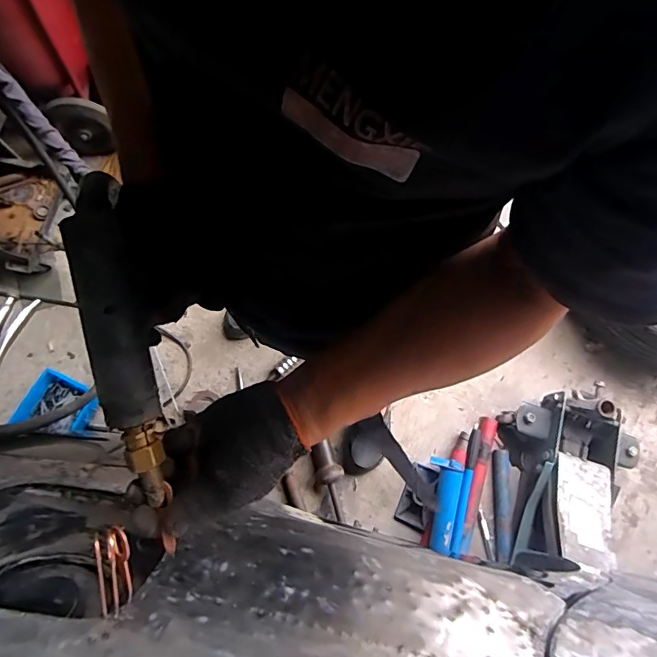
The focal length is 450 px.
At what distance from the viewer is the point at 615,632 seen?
441 millimetres

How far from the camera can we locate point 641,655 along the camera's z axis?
411mm

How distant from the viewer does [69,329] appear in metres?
1.360

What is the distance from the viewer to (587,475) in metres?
1.197

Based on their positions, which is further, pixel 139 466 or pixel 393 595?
pixel 393 595

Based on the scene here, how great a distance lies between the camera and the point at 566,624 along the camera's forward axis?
17.04 inches

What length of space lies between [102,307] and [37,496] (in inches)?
11.46

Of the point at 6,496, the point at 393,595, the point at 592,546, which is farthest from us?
the point at 592,546

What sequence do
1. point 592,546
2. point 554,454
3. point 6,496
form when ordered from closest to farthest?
point 6,496 < point 592,546 < point 554,454

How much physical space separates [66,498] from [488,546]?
111.8 cm

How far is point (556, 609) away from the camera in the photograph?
45.4 cm

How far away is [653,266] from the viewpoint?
0.215 metres

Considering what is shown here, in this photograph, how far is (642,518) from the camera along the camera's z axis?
1310mm

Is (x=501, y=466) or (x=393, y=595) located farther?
(x=501, y=466)

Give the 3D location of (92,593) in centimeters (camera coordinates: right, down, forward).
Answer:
(-23.6, 26.3, 45.1)

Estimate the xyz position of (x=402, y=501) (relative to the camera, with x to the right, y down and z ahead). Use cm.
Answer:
(20.6, 48.2, 127.5)

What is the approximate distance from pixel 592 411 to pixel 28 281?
5.588 feet

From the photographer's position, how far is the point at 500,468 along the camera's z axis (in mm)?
1297

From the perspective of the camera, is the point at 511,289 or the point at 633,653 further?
the point at 633,653

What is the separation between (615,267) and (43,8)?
1548 mm

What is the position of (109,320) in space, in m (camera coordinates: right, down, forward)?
(-0.155, -0.007, 0.310)

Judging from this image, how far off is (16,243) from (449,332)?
141.5 cm

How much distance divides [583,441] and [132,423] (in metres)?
1.310
